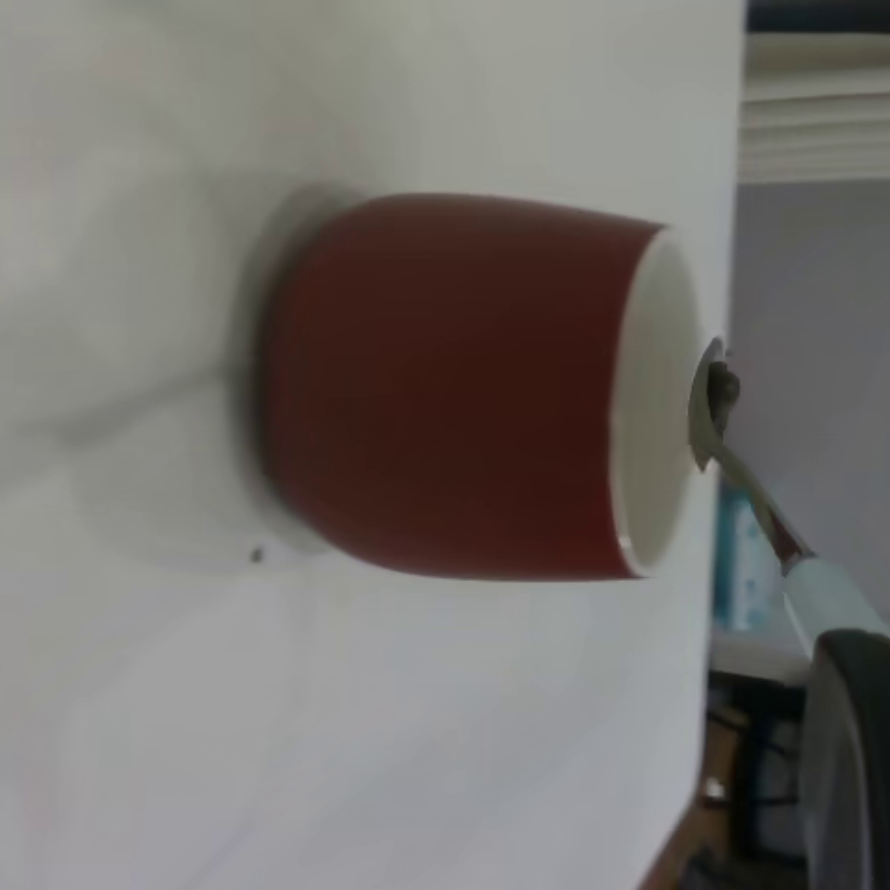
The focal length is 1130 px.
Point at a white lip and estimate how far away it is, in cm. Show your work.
Position in the image: (649, 468)
Edges: (646, 576), (662, 229)
Size in pixels = sqrt((662 - 646)^2 + (576 - 229)^2) = 347 px
True size ≈ 8.1 cm
Depth = focal length * true size / size in pixels = 1130 * 8.1 / 347 = 26.4 cm
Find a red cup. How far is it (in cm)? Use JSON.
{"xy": [477, 371], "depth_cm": 23.9}
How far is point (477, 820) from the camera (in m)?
0.417
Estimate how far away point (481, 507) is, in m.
0.245
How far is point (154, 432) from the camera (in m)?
0.236
